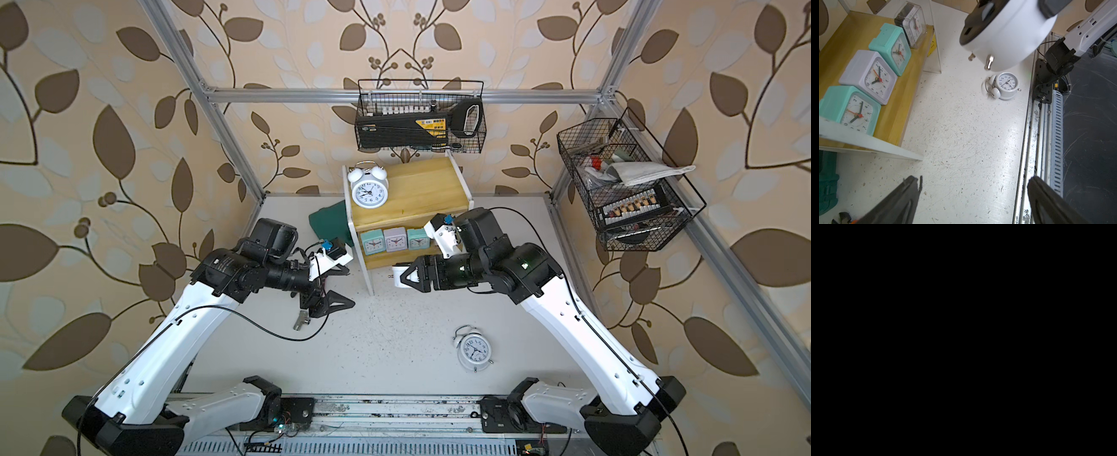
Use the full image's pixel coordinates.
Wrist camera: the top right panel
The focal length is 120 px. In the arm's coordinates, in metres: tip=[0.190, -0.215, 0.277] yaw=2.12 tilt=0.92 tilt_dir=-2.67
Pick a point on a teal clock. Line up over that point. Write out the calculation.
Teal clock: pixel (848, 110)
Going straight down, the gripper lands at: (964, 177)
Gap right in the picture ≈ -0.160 m
Gap up in the picture ≈ 0.077 m
Picture right, in the arm's axes = (cos(yaw), sin(yaw)) = (cos(2.12), sin(2.12)) = (-0.522, 0.853)
Picture up, in the arm's axes = (-sin(yaw), cos(yaw)) = (-0.853, -0.522)
Move = gap right × picture right + gap up × picture up = -0.160 × (-0.522, 0.853) + 0.077 × (-0.853, -0.522) = (0.018, -0.177) m
New position = tip + move = (0.190, -0.215) + (0.018, -0.177) = (0.208, -0.392) m
Distance to move = √(0.018² + (-0.177)²) = 0.178 m
Lined up to begin with (within 0.02 m)? 0.178 ≥ 0.02, so no
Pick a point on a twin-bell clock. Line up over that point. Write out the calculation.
Twin-bell clock: pixel (1007, 83)
Going straight down, the gripper lands at: (964, 177)
Gap right in the picture ≈ 0.138 m
Gap up in the picture ≈ 0.272 m
Picture right, in the arm's axes = (cos(yaw), sin(yaw)) = (cos(2.12), sin(2.12)) = (-0.522, 0.853)
Picture up, in the arm's axes = (-sin(yaw), cos(yaw)) = (-0.853, -0.522)
Move = gap right × picture right + gap up × picture up = 0.138 × (-0.522, 0.853) + 0.272 × (-0.853, -0.522) = (-0.304, -0.024) m
New position = tip + move = (0.190, -0.215) + (-0.304, -0.024) = (-0.114, -0.239) m
Distance to move = √((-0.304)² + (-0.024)²) = 0.305 m
Lined up to begin with (within 0.02 m)? 0.305 ≥ 0.02, so no
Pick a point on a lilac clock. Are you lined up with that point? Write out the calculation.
Lilac clock: pixel (871, 75)
Going straight down, the gripper lands at: (964, 177)
Gap right in the picture ≈ -0.148 m
Gap up in the picture ≈ 0.129 m
Picture right, in the arm's axes = (cos(yaw), sin(yaw)) = (cos(2.12), sin(2.12)) = (-0.522, 0.853)
Picture up, in the arm's axes = (-sin(yaw), cos(yaw)) = (-0.853, -0.522)
Move = gap right × picture right + gap up × picture up = -0.148 × (-0.522, 0.853) + 0.129 × (-0.853, -0.522) = (-0.033, -0.194) m
New position = tip + move = (0.190, -0.215) + (-0.033, -0.194) = (0.157, -0.409) m
Distance to move = √((-0.033)² + (-0.194)²) = 0.197 m
Lined up (within 0.02 m)? 0.197 ≥ 0.02, so no
